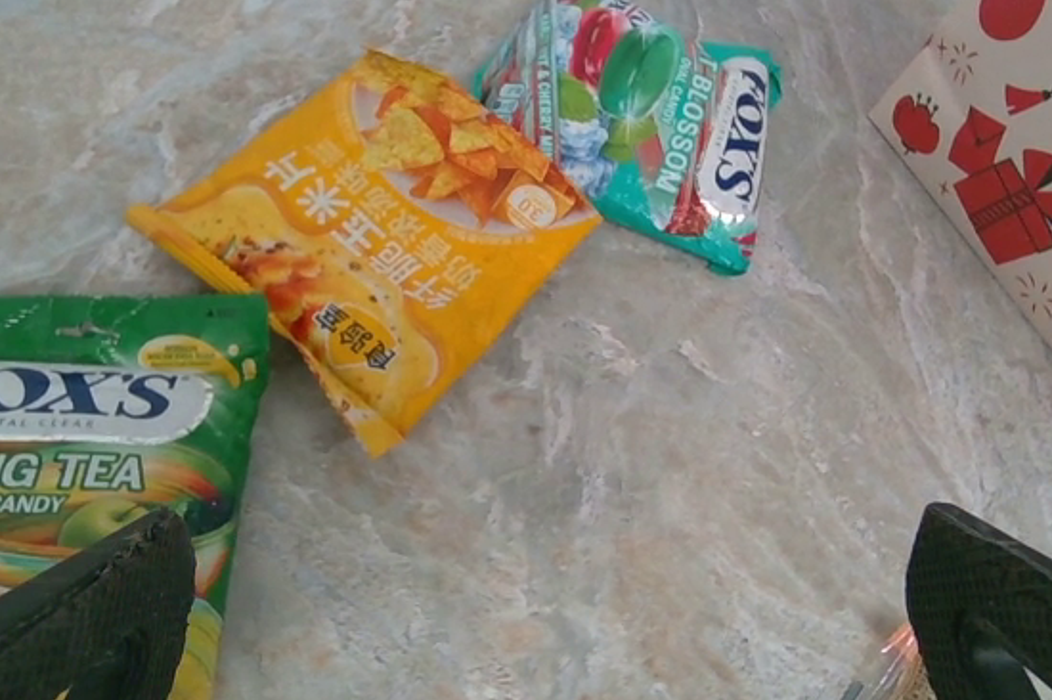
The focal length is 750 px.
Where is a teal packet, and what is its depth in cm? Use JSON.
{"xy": [649, 125], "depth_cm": 34.1}
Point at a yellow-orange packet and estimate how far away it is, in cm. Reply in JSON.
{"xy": [372, 240], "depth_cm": 29.3}
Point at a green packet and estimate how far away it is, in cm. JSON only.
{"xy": [65, 440], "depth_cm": 21.9}
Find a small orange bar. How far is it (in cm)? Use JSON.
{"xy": [873, 699], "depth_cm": 25.4}
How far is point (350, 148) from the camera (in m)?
0.30
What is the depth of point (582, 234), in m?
0.32
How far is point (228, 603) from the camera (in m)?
0.23
